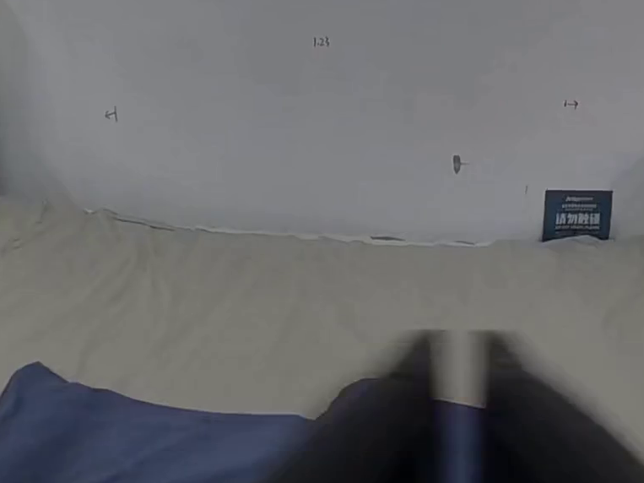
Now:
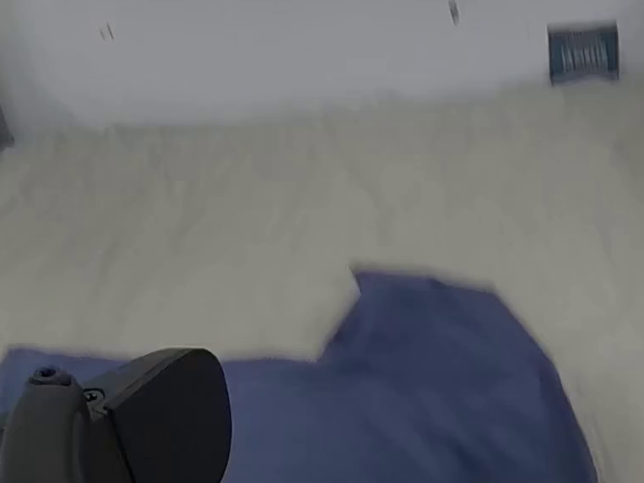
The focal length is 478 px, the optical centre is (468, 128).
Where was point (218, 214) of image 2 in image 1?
[204, 333]
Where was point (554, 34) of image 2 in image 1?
[551, 194]
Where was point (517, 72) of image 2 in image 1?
[511, 226]
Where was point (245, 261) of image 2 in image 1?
[229, 388]
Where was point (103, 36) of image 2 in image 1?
[108, 116]
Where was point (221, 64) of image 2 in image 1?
[221, 173]
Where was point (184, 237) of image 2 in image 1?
[168, 349]
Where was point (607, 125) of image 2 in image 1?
[596, 293]
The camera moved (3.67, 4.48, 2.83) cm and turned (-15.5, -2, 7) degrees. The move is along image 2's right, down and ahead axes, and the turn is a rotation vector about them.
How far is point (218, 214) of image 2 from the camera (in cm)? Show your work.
In image 1: (204, 333)
Lens distortion: too large to triangulate
Estimated depth: about 65.7 cm
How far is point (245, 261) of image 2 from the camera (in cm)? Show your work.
In image 1: (229, 388)
Lens distortion: too large to triangulate
Estimated depth: about 55.5 cm
